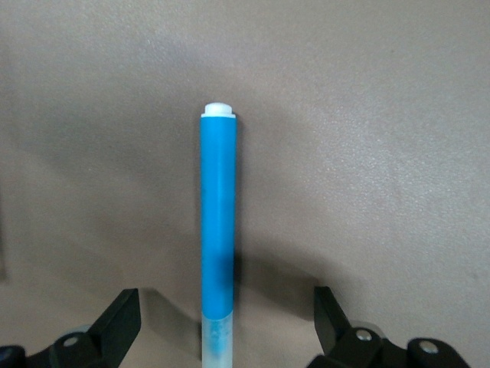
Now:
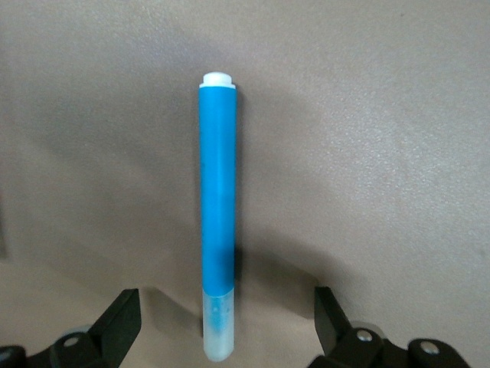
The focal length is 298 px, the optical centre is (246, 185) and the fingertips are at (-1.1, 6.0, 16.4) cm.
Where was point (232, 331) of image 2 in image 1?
[230, 353]
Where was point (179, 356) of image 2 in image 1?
out of view
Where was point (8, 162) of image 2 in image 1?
[9, 174]
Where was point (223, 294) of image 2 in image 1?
[222, 317]
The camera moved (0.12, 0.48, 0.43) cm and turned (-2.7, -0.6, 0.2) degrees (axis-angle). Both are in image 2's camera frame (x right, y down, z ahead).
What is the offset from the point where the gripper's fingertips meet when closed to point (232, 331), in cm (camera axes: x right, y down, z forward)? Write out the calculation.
Match in image 1: (230, 353)
Lens distortion: small
Corrected for the turn = (230, 353) rotated by (2.7, 0.6, -0.2) degrees = (234, 335)
Shift in y = 335 − 331 = 4 px, too small to triangulate
Depth by eye ≈ 14.5 cm
Right of the camera = (x − centre x) × depth ÷ focal length = (232 − 246) × 14.5 ÷ 298 = -0.7 cm
Down from the camera = (y − centre y) × depth ÷ focal length = (331 − 185) × 14.5 ÷ 298 = 7.1 cm
From the fingertips = (right, down, depth) − fingertips = (-0.7, 7.1, 14.5) − (-1.1, 6.0, 16.4) = (0.4, 1.1, -1.9) cm
If I closed now, would that point be between the fingertips? yes
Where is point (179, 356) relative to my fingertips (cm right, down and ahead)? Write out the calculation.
Match in image 1: out of view, so can't triangulate
Depth by eye ≈ 15.8 cm
Right of the camera = (x − centre x) × depth ÷ focal length = (179 − 246) × 15.8 ÷ 298 = -3.6 cm
Down from the camera = (y − centre y) × depth ÷ focal length = (356 − 185) × 15.8 ÷ 298 = 9.1 cm
From the fingertips = (right, down, depth) − fingertips = (-3.6, 9.1, 15.8) − (-1.1, 6.0, 16.4) = (-2.5, 3.1, -0.6) cm
If I closed now, would that point be between the fingertips? no
